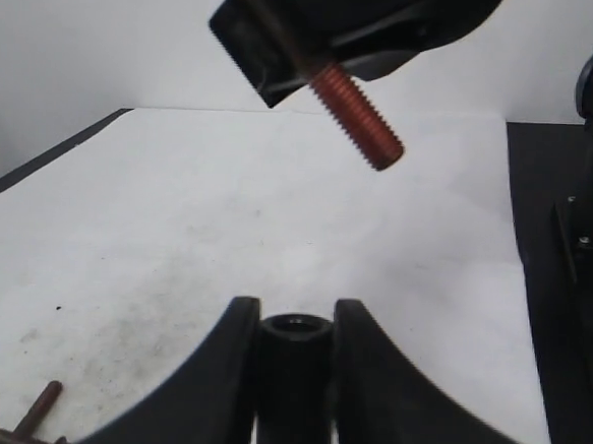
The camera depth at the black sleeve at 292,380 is 10.7 cm.
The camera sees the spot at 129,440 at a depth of 6.4 cm.
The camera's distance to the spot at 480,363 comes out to 33.5 cm.
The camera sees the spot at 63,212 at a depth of 55.8 cm.
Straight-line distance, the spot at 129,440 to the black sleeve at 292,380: 4.8 cm.
